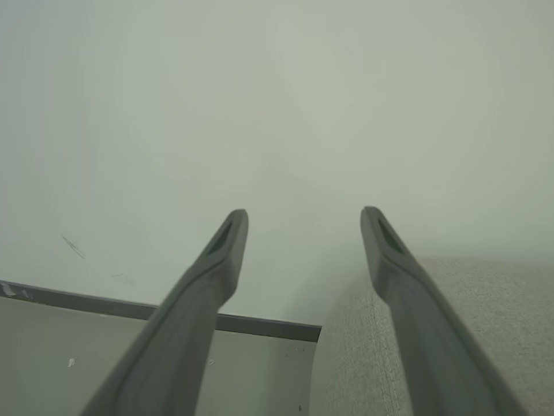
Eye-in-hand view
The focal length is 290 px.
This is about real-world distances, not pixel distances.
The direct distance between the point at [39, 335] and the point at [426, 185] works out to 73.7cm.
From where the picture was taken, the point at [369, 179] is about 38.1cm away.
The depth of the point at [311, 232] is 43.8cm.
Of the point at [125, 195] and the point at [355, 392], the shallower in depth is the point at [355, 392].
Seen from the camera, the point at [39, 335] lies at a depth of 55.2cm.
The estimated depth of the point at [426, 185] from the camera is 37.3cm.
